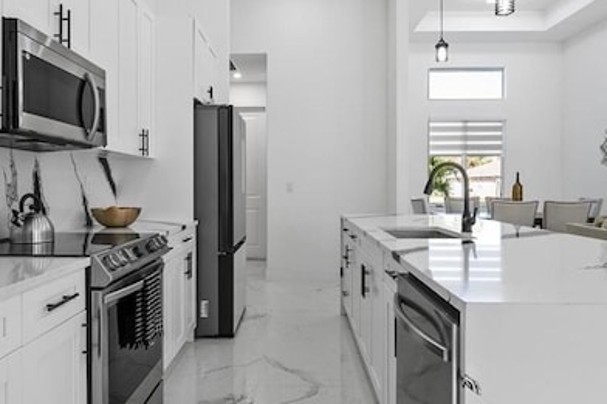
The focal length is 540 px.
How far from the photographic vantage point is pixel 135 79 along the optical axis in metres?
3.41

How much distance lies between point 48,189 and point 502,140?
7819 millimetres

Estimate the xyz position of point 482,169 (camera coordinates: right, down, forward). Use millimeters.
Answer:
(2961, -547, 9210)

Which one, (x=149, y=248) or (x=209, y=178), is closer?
(x=149, y=248)

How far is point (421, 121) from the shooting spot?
897 centimetres

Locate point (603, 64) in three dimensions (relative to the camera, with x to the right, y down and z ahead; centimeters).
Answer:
(424, -196, 792)

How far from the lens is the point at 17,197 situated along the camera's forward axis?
8.45 ft

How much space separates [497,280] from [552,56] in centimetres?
864

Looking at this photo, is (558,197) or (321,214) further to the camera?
(558,197)

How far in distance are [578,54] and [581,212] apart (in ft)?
10.7

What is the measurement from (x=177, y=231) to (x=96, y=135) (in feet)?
3.05

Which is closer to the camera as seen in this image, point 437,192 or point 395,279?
point 395,279

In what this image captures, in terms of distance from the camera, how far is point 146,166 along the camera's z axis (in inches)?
153

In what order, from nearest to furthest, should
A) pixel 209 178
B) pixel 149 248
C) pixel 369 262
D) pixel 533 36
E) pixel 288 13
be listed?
pixel 149 248 < pixel 369 262 < pixel 209 178 < pixel 288 13 < pixel 533 36

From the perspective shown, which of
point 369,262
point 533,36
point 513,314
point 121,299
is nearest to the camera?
point 513,314

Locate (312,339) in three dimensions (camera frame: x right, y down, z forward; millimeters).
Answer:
(57, 1029, 4090)

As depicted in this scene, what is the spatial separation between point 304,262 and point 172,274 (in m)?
3.36

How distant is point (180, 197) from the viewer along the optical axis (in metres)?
3.87

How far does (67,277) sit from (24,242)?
0.77 meters

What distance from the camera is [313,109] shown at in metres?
6.41

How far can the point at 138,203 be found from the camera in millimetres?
3890

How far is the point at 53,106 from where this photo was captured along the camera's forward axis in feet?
7.00

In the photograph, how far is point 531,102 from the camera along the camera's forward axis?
901 cm
